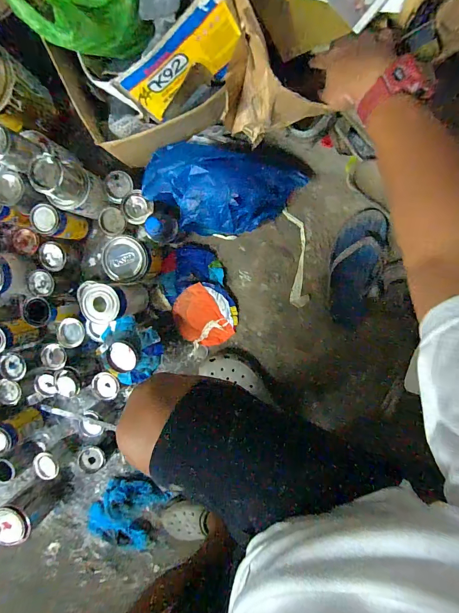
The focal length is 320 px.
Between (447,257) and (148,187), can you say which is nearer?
(447,257)

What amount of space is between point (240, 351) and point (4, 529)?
74.2 centimetres

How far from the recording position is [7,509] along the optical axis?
31.70 inches

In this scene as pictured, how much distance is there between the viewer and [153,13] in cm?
51.6

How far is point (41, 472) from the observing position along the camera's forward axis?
0.843m

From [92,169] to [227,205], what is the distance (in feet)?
1.520

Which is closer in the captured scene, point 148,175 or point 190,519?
point 148,175

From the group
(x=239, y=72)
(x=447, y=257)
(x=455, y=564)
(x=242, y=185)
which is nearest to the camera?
(x=455, y=564)

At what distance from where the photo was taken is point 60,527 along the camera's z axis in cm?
93.9

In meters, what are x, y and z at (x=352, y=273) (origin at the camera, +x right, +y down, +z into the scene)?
(0.297, -0.079, 0.770)

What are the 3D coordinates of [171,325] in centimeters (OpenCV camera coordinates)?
(-15.4, 5.1, 84.8)

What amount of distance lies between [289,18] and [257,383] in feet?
2.353

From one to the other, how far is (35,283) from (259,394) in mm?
638

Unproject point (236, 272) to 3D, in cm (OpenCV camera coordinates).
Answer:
(1.9, -8.9, 82.9)

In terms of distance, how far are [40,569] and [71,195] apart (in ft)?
3.486

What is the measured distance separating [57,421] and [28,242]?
511 millimetres

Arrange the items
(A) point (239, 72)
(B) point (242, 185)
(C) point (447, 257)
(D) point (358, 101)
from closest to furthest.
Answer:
(C) point (447, 257) → (D) point (358, 101) → (A) point (239, 72) → (B) point (242, 185)

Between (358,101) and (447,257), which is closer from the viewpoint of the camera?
(447,257)

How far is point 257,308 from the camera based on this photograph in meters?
0.829

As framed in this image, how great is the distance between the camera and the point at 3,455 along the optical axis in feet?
2.794

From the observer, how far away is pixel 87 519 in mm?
931

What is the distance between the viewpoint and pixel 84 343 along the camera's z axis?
813mm

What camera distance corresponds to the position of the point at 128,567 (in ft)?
2.927
